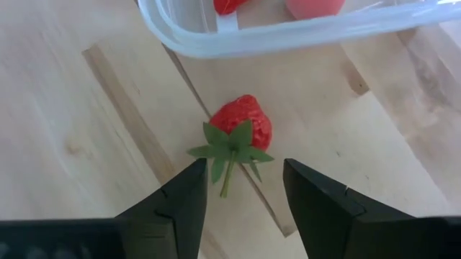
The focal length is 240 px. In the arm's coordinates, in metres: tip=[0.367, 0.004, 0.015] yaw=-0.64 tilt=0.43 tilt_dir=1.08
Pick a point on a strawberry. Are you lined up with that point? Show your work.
Strawberry: pixel (242, 129)
Spot straight below the gripper: (251, 166)
Error right in the picture ≈ -0.005 m
Error up in the picture ≈ 0.019 m
Picture right, in the arm's axes = (cos(yaw), sin(yaw)) = (cos(-0.64), sin(-0.64)) = (0.802, -0.597)
Picture up, in the arm's axes = (-sin(yaw), cos(yaw)) = (0.597, 0.802)
Move = error right × picture right + error up × picture up = -0.005 × (0.802, -0.597) + 0.019 × (0.597, 0.802) = (0.007, 0.018) m
Target = tip + move = (0.367, 0.004) + (0.007, 0.018) = (0.374, 0.022) m
Distance to move = √(0.007² + 0.018²) = 0.019 m
Lined up (within 0.02 m)? 0.019 < 0.02, so yes
